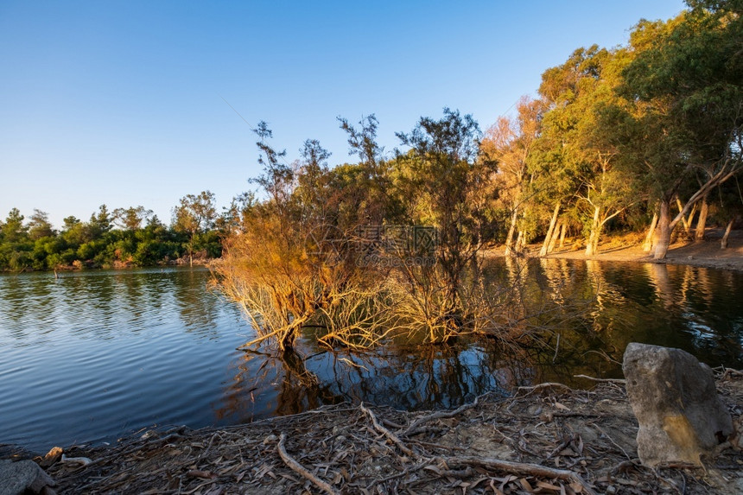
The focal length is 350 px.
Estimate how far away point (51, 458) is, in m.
4.602
